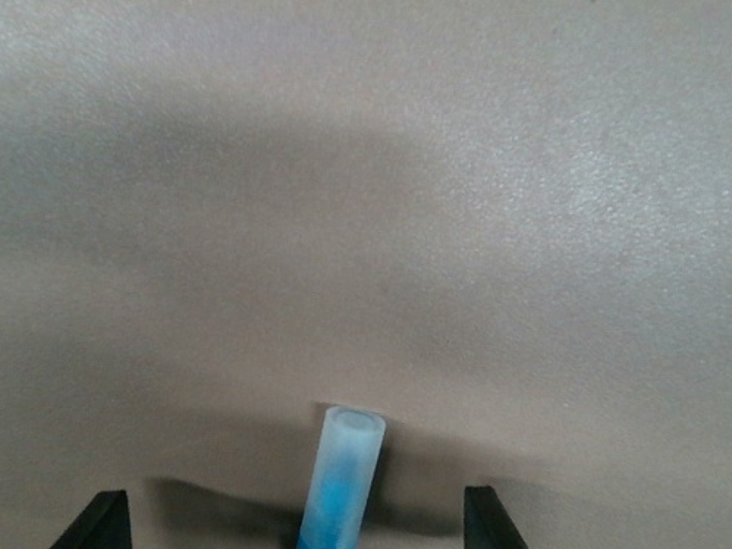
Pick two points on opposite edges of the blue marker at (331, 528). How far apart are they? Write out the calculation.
Actual size: about 1.4 cm
Edge pixels: (303, 522), (357, 534)
Size in the image = sqrt((357 - 303)^2 + (534 - 522)^2) = 55 px
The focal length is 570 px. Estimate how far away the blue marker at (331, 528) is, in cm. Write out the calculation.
Distance = focal length * actual size / size in the image = 570 * 1.4 / 55 = 14.5 cm
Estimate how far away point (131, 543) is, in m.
0.149
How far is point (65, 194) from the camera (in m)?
0.140
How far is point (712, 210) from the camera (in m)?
0.134
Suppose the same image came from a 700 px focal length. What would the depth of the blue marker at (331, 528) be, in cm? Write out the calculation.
Distance = focal length * actual size / size in the image = 700 * 1.4 / 55 = 17.8 cm
